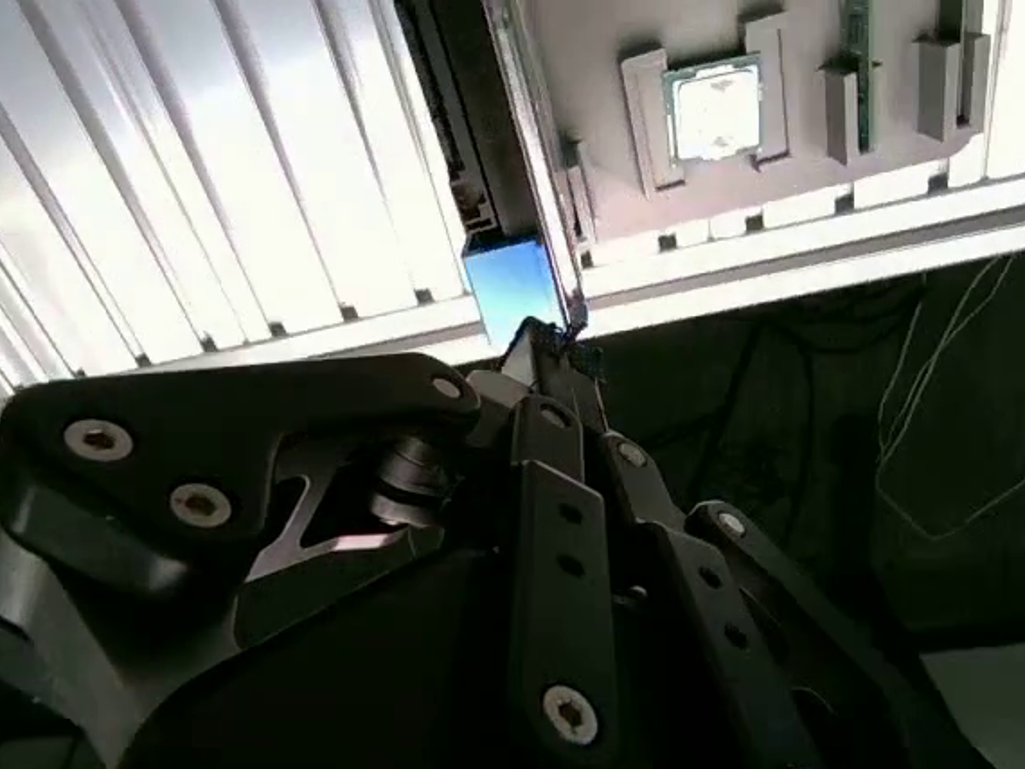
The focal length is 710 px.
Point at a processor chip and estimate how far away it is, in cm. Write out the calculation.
Pixel: (714, 97)
Endpoints: (710, 63), (721, 159)
Size in pixels = √((721 - 710)² + (159 - 63)²) = 97 px
Physical size ≈ 3.6 cm
Distance from the camera = focal length · physical size / size in pixels = 710 · 3.6 / 97 = 26.4 cm
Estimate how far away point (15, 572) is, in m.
0.07
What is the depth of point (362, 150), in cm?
31.2
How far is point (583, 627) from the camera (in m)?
0.08
